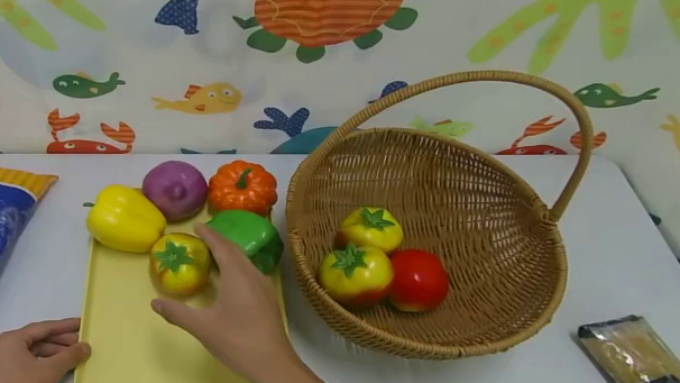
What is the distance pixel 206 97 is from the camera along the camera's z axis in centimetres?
62.1

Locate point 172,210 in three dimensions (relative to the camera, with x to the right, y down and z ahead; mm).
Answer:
(-193, 24, 591)

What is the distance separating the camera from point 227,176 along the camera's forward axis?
61.0cm

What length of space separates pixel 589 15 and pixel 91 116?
0.564m

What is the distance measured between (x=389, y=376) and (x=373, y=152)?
274 millimetres

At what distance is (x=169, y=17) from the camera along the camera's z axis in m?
0.517

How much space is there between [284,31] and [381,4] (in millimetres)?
99

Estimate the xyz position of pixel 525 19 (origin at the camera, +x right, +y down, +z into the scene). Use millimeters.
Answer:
(181, -195, 605)

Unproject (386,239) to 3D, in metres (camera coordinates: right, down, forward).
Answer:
(0.047, 0.058, 0.597)

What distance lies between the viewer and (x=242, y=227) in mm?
566

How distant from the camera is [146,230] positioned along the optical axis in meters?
0.563

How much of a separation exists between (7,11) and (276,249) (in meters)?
0.391

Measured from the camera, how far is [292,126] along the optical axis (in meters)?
0.694

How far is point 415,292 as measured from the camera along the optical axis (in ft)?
1.890

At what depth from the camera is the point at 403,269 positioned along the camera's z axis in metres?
0.592

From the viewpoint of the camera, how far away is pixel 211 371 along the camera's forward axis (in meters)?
0.526
